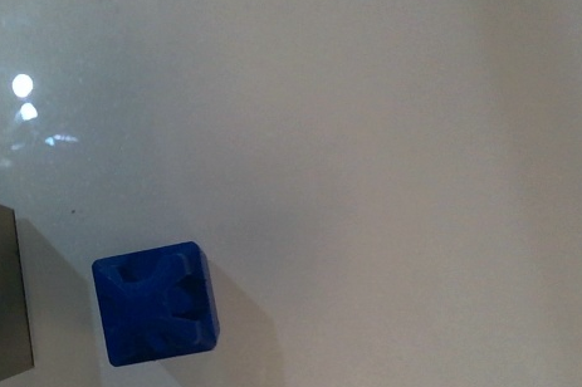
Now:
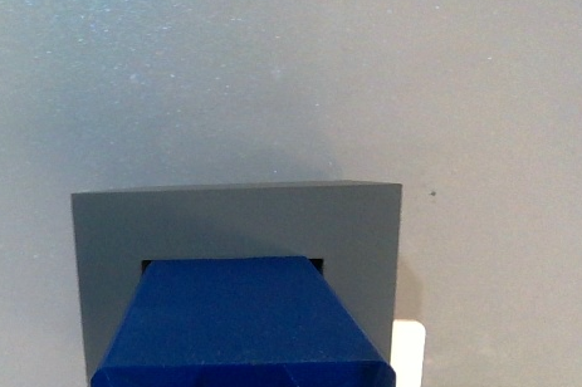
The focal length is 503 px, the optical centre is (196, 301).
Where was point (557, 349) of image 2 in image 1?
hidden
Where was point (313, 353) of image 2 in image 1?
on the gripper
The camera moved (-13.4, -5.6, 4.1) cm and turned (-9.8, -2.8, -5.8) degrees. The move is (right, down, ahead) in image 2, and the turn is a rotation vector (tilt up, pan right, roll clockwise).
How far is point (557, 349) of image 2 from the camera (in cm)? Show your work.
Same point in image 1: hidden, so can't triangulate
Depth by eye ≈ 20.4 cm
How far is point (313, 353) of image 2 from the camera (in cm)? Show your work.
Same point in image 1: it moves with the camera, so can't triangulate
Depth by eye ≈ 7.4 cm
